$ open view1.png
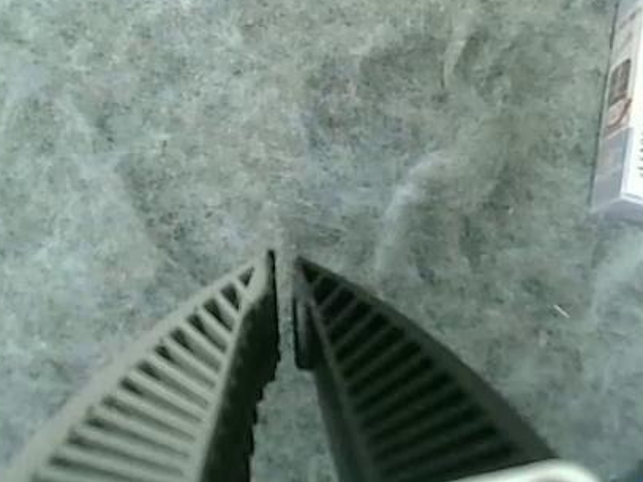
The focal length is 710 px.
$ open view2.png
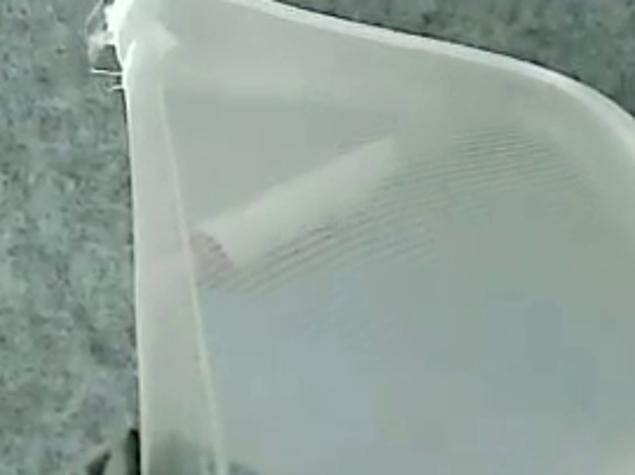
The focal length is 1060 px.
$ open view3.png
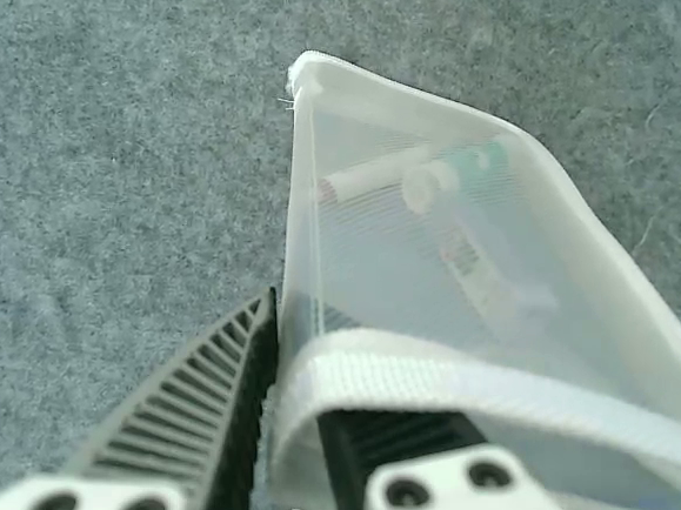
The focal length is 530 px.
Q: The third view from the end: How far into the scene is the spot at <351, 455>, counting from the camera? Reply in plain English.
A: The distance from the camera to the spot at <351, 455> is 3.6 inches.
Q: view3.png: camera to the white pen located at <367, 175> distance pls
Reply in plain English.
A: The distance from the camera to the white pen located at <367, 175> comes out to 10.4 inches.
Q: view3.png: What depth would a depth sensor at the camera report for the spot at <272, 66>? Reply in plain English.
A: Relative to the camera, the spot at <272, 66> sits at a depth of 10.7 inches.
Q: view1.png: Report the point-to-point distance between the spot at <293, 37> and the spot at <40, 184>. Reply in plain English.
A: The Euclidean distance from the spot at <293, 37> to the spot at <40, 184> measures 2.5 inches.
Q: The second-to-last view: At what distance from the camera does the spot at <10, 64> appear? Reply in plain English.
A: The spot at <10, 64> sits 11.0 inches from the camera.
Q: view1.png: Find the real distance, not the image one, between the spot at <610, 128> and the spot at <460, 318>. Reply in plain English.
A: As the crow flies, the spot at <610, 128> to the spot at <460, 318> is 2.2 inches.
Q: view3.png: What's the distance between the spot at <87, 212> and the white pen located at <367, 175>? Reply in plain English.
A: Taking depth into account, the spot at <87, 212> and the white pen located at <367, 175> are 5.5 inches apart.
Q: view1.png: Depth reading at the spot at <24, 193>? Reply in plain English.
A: Relative to the camera, the spot at <24, 193> sits at a depth of 5.9 inches.
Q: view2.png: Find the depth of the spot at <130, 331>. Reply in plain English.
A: The distance from the camera to the spot at <130, 331> comes out to 10.8 inches.
